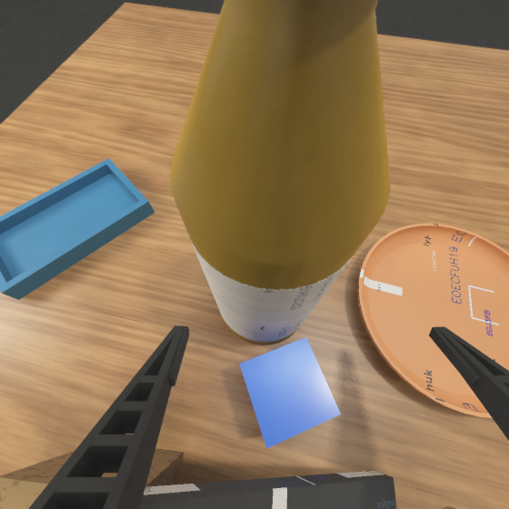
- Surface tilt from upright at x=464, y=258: 89°
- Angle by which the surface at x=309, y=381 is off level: 0°
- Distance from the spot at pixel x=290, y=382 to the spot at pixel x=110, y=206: 203 mm
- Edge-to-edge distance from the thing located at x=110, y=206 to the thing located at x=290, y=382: 149 mm
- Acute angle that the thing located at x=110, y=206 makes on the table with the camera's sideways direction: 43°
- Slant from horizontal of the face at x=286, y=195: 63°
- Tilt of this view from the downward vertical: 27°
